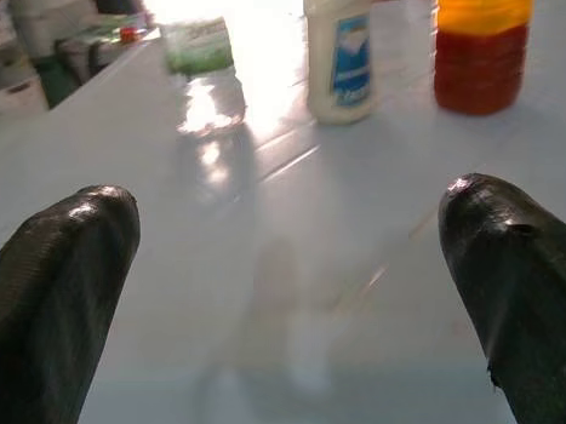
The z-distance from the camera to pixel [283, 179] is 32.1 cm.
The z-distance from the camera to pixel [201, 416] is 18.6 cm.
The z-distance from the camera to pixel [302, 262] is 24.2 cm.
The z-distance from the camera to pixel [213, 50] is 36.9 cm.
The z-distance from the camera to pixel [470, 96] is 36.0 cm.
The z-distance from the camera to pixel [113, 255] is 8.8 cm.
